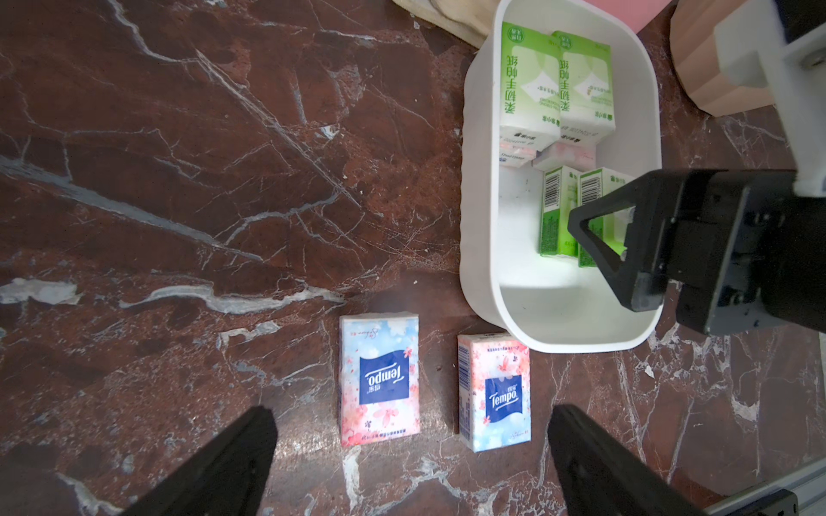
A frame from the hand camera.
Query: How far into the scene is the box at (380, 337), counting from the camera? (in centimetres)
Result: The box at (380, 337) sits about 18.6 centimetres away.
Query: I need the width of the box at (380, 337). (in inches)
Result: 2.0 inches
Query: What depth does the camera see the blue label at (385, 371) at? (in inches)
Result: The depth is 7.3 inches.
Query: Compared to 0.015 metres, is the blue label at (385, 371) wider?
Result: Yes.
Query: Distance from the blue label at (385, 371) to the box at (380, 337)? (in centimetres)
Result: About 2.0 centimetres, straight-line.
